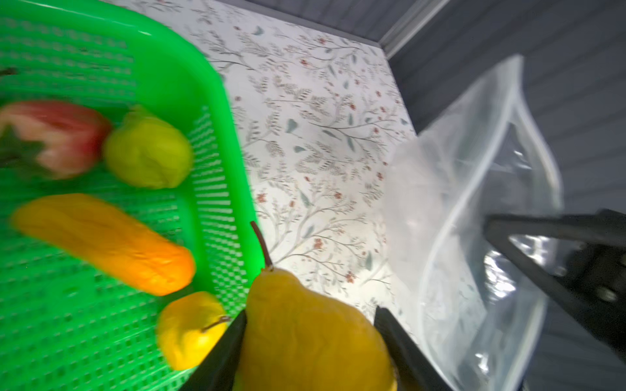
Compute the depth of the green perforated plastic basket seen at <209, 85> in camera coordinates. Answer in a sentence. Answer: From where the picture was taken, the green perforated plastic basket seen at <209, 85> is about 20.0 centimeters away.
dist pixel <446, 48> to the green perforated plastic basket seen at <209, 85>? Answer in a sentence. Answer: The direct distance between pixel <446, 48> and the green perforated plastic basket seen at <209, 85> works out to 61.4 centimeters.
Please determine how far apart pixel <108, 304> and pixel <218, 21> are. Answer in a sentence. Answer: In the real scene, pixel <108, 304> and pixel <218, 21> are separated by 37.0 centimeters, point to point.
Estimate the true distance between pixel <537, 115> and pixel <56, 250>. Answer in a sentence. Answer: Pixel <56, 250> lies at a distance from pixel <537, 115> of about 75.7 centimeters.
is pixel <240, 281> behind pixel <218, 21> depth-wise
Return a boolean. Answer: False
Say which is nearer to the lens: pixel <446, 48> or pixel <76, 178>. Answer in a sentence. Answer: Between pixel <76, 178> and pixel <446, 48>, the nearer to the camera turns out to be pixel <76, 178>.
Tell me if pixel <537, 115> is beyond 90 centimeters from the camera. Return a boolean. Answer: False
